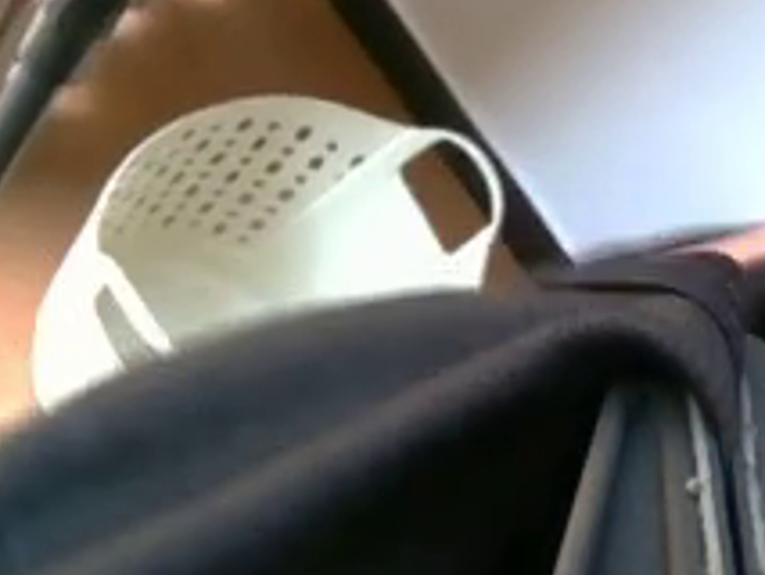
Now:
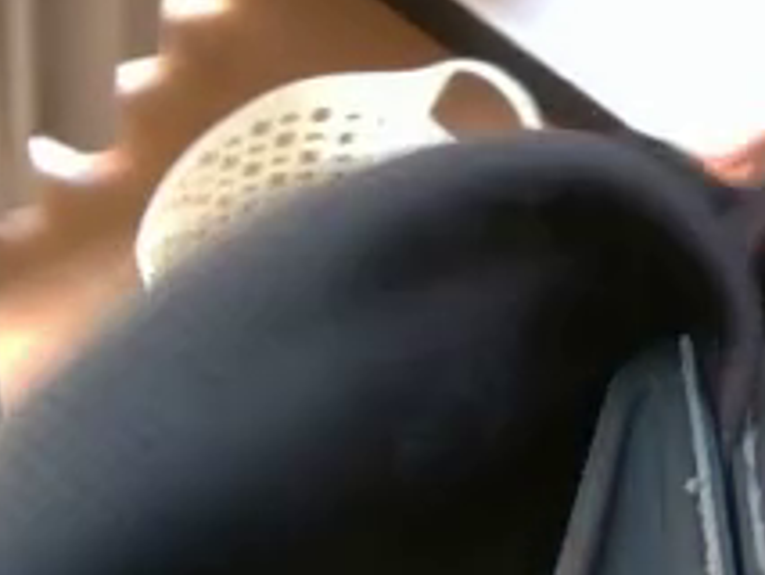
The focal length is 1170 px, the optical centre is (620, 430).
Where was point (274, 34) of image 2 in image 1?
[261, 42]
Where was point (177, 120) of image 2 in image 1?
[144, 87]
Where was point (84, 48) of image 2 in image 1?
out of view
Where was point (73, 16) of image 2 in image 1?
out of view
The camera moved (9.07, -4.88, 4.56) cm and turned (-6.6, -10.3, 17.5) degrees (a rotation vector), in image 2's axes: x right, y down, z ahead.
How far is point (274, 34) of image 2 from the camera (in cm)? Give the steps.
Match in image 1: (261, 42)
Lens distortion: small
With the camera's turn undone = (261, 42) rotated by (6.6, 10.3, -17.5) degrees = (351, 6)
Shift in x = 351 - 274 = 77 px
Pixels from centre = 351 - 620 = -269 px
Depth = (focal length * move right - pixels from centre * move ahead) / shift = (1170 * 9.07 - (-269) * 4.56) / 77 = (10611.9 - (-1226.64)) / 77 = 11838.54 / 77 = 153.7 cm
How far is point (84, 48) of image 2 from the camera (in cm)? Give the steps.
Match in image 1: out of view, so can't triangulate
Depth: about 114.3 cm
